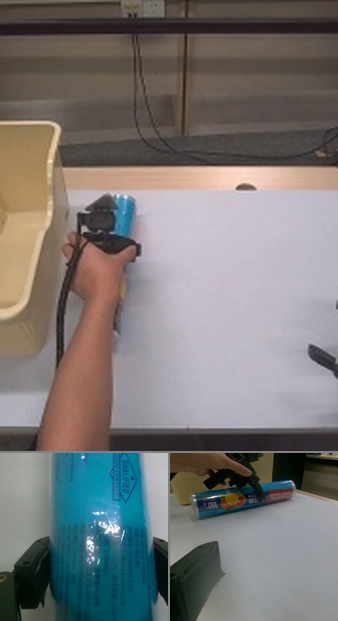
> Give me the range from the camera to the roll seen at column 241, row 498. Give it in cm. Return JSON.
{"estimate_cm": 39.9}
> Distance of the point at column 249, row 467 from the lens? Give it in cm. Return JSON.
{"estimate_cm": 37.1}
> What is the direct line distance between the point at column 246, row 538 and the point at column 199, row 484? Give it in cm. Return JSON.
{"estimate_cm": 25.9}
